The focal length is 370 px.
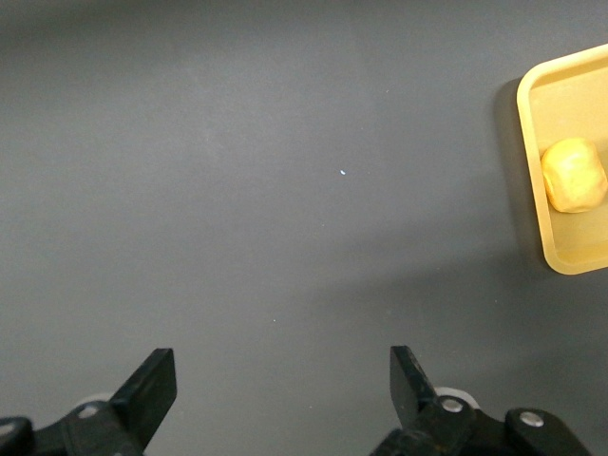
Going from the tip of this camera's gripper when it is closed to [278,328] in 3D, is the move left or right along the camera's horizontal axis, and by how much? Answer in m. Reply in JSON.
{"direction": "left", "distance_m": 0.030}

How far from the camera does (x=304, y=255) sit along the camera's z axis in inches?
19.79

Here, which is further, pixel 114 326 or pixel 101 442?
pixel 114 326

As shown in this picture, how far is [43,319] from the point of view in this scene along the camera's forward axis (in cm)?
53.3

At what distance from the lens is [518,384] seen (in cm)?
52.9

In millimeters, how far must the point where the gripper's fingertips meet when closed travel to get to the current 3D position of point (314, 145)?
357

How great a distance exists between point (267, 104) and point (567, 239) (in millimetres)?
433

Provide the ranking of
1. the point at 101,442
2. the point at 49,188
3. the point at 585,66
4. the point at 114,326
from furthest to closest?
the point at 114,326, the point at 49,188, the point at 585,66, the point at 101,442

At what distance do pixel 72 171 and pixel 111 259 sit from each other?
0.424ft

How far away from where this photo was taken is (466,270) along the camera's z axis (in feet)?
1.641

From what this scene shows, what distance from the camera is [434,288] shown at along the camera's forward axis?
1.662 feet

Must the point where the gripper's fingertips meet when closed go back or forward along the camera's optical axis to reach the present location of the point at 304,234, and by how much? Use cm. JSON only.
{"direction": "forward", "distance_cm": 33.3}

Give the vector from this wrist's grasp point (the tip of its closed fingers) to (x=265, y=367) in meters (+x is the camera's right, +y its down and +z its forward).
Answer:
(-0.050, 0.135, 0.372)

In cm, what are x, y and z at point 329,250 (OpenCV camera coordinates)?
(3.0, 2.5, 50.1)

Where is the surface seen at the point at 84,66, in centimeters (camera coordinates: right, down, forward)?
(-28.5, -21.2, 46.6)

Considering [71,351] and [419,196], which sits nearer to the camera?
[419,196]

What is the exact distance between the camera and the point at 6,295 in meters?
0.527

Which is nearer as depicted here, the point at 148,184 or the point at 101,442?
the point at 101,442

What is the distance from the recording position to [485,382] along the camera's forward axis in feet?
1.737

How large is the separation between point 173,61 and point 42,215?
27.8 centimetres

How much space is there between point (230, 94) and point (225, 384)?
1.339 ft

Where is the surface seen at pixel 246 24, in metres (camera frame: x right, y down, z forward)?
(-0.075, -0.257, 0.452)

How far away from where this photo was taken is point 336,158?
18.82 inches

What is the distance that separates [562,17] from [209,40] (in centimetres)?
43.0

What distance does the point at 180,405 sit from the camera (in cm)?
55.1

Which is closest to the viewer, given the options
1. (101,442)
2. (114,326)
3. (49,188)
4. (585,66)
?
(101,442)

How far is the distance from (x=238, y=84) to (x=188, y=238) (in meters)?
0.214
